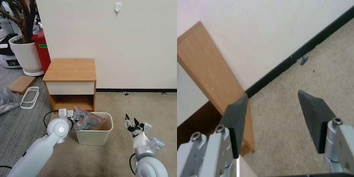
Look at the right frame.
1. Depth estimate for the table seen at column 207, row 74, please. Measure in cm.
44.8 cm
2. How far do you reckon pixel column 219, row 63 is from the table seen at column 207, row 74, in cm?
15.3 cm
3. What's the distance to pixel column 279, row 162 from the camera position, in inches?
18.8 in
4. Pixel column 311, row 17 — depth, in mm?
738 mm
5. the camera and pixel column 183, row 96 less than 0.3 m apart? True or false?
False
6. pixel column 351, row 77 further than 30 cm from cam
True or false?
True
